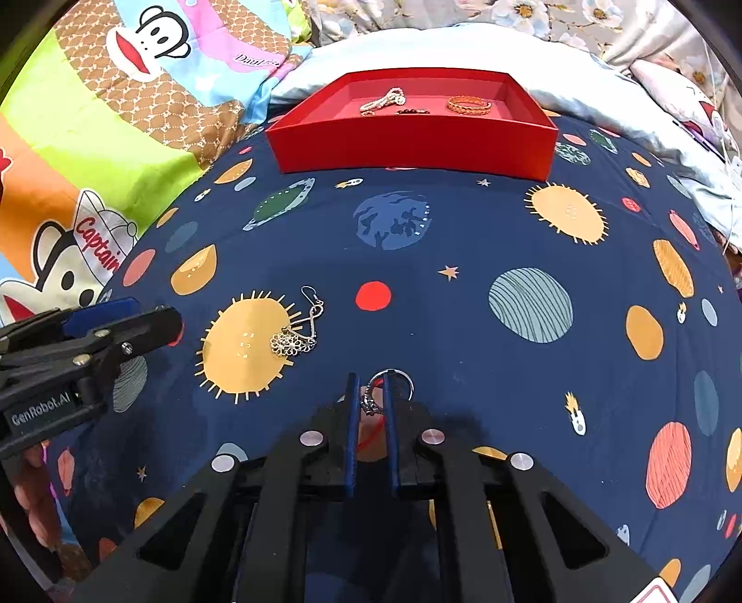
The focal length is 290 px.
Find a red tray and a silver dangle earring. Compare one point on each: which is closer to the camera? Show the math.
Red tray: pixel (325, 132), depth ≈ 19.8 cm
Silver dangle earring: pixel (290, 342), depth ≈ 14.5 cm
Comparison: 14.5 < 19.8
Closer to the camera: silver dangle earring
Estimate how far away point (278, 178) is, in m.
0.243
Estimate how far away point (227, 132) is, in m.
0.336
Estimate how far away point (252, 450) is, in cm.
11.8
